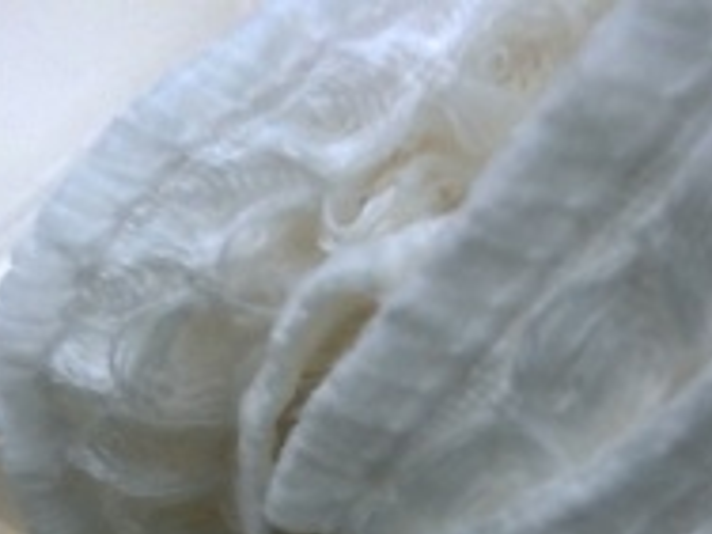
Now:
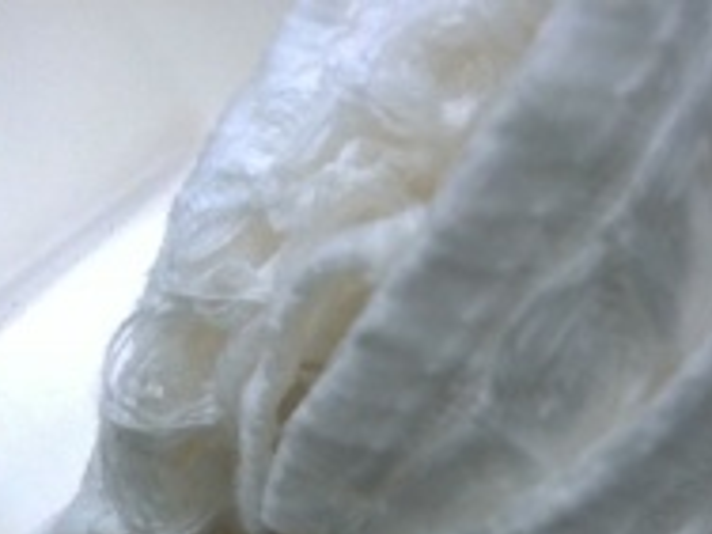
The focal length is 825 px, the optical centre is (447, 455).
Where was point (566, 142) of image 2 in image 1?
moved
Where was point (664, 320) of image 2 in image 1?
moved
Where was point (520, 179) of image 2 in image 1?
moved
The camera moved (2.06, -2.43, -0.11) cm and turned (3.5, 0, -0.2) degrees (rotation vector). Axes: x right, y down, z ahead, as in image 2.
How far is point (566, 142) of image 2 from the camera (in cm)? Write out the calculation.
Match in image 1: it moved, so can't triangulate
Estimated depth ~ 5.5 cm
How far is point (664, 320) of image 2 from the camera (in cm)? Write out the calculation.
Match in image 1: it moved, so can't triangulate
Estimated depth ~ 6.1 cm
